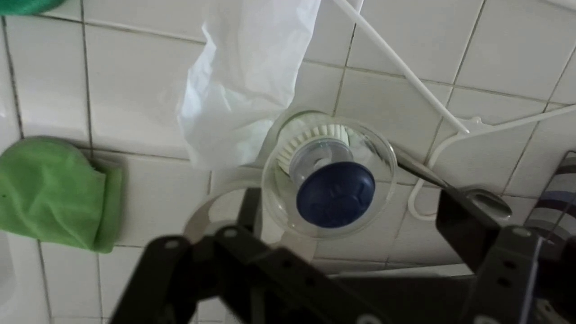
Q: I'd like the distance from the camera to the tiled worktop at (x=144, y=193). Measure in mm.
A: ~338 mm
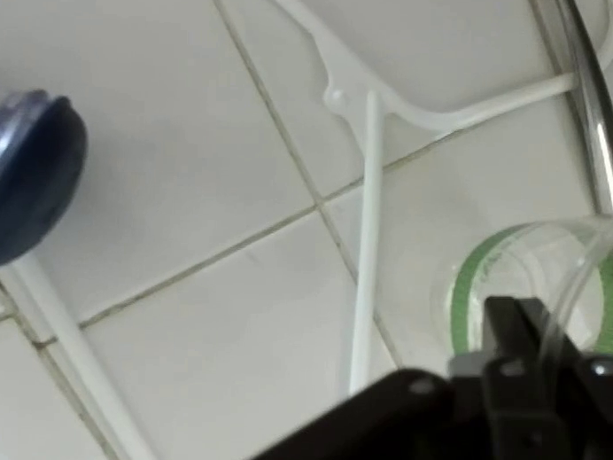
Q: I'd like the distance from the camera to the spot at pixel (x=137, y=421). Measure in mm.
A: ~251 mm
